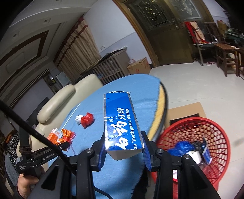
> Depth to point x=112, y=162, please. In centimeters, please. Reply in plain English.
From where the picture was taken, point x=112, y=162 is about 22.0 centimeters away.
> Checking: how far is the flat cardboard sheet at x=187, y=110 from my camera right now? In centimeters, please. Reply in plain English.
The estimated depth of the flat cardboard sheet at x=187, y=110 from the camera is 40.5 centimeters.
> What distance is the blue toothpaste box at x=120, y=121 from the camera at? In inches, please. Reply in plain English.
The z-distance from the camera to the blue toothpaste box at x=120, y=121 is 4.3 inches.
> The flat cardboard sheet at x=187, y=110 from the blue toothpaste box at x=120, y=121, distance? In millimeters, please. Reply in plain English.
The real-world distance between the flat cardboard sheet at x=187, y=110 and the blue toothpaste box at x=120, y=121 is approximately 450 millimeters.
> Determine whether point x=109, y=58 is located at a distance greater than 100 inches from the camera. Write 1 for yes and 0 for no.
0
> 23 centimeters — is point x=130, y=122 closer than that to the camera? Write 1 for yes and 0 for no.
1
